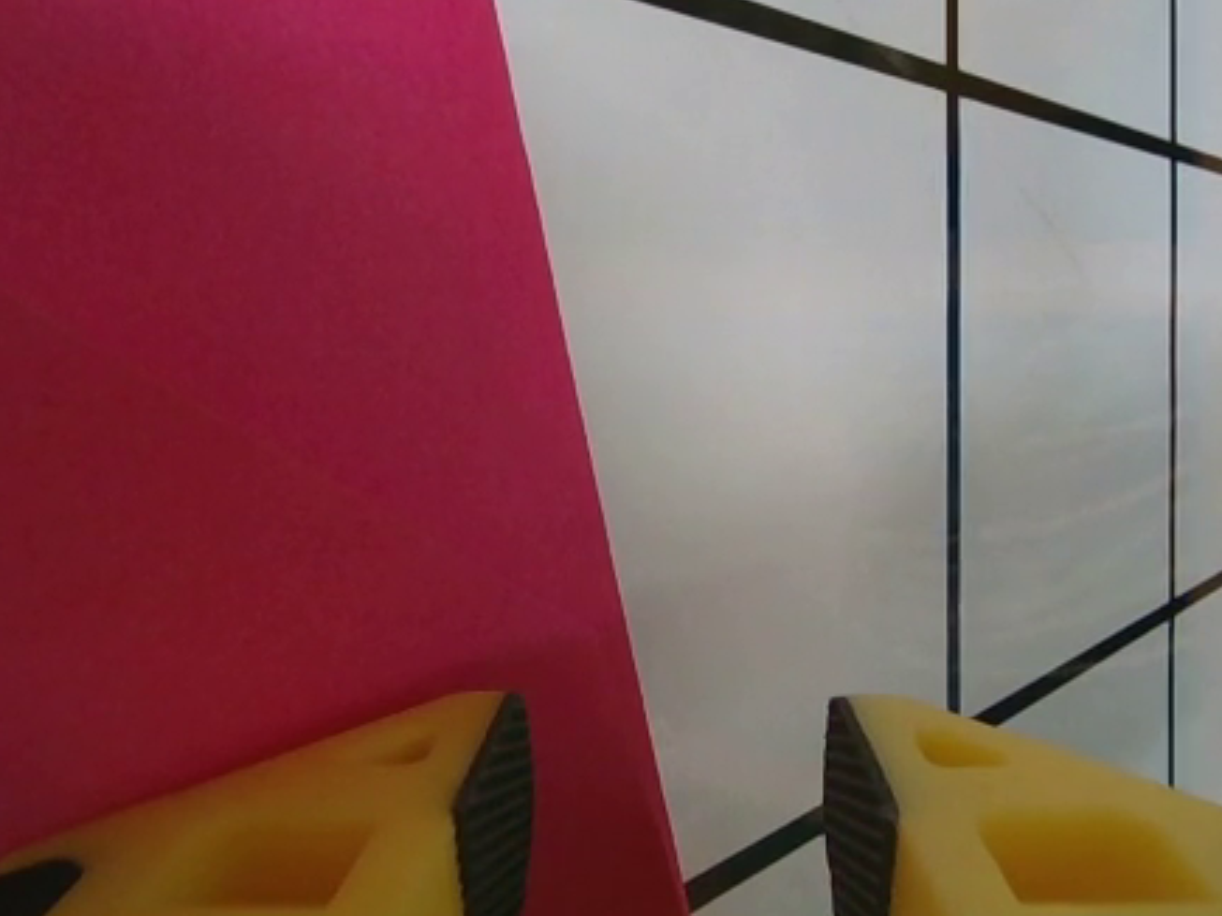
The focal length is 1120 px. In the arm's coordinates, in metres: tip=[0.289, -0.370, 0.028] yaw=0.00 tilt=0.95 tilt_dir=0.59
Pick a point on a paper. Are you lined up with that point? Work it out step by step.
Paper: at (161, 391)
Where the gripper would land, going straight down: (549, 707)
Gap right in the image ~ -0.036 m
Gap up in the image ~ 0.031 m
Image right, in the arm's axes = (cos(yaw), sin(yaw)) = (cos(0.00), sin(0.00)) = (1.000, 0.000)
Image up, in the arm's axes = (-sin(yaw), cos(yaw)) = (0.000, 1.000)
Move = gap right * image right + gap up * image up = -0.036 * (1.000, 0.000) + 0.031 * (0.000, 1.000) = (-0.036, 0.031) m
Goal = tip + move = (0.289, -0.370) + (-0.036, 0.031) = (0.253, -0.339) m
Distance to move = sqrt((-0.036)**2 + 0.031**2) = 0.048 m
Lined up (within 0.02 m)? 0.048 >= 0.02, so no
